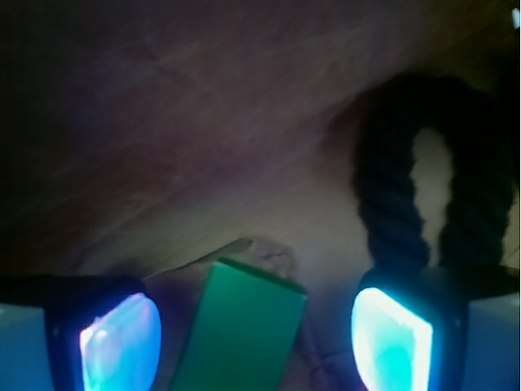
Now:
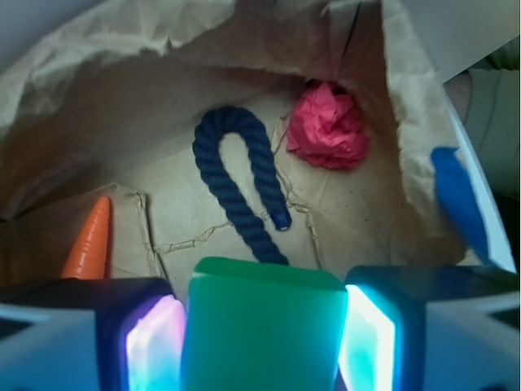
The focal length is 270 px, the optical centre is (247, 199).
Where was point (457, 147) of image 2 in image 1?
out of view
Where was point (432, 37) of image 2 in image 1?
out of view
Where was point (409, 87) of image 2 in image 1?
out of view
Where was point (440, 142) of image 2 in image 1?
out of view
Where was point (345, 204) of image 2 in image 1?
out of view
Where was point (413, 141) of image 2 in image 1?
out of view
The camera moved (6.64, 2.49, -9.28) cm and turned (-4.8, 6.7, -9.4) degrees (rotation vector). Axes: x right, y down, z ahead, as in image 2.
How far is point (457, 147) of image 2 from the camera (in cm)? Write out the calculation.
Match in image 1: out of view, so can't triangulate
Estimated depth ≈ 11.2 cm
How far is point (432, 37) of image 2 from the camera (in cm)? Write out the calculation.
Match in image 1: out of view, so can't triangulate
Estimated depth ≈ 18.7 cm
